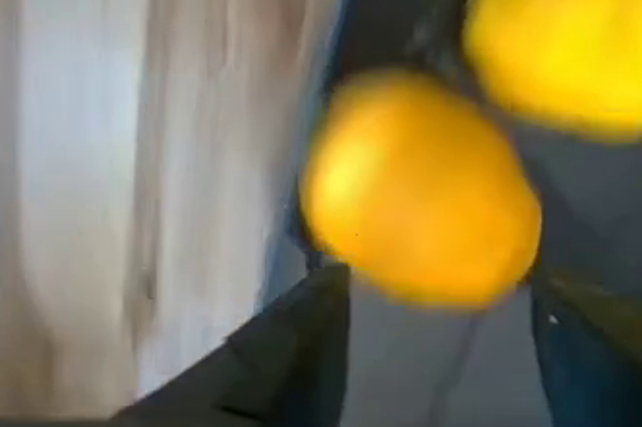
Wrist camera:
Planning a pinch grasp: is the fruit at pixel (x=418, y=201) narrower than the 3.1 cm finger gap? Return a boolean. False
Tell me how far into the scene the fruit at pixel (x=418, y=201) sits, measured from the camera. 15.3 cm or so.
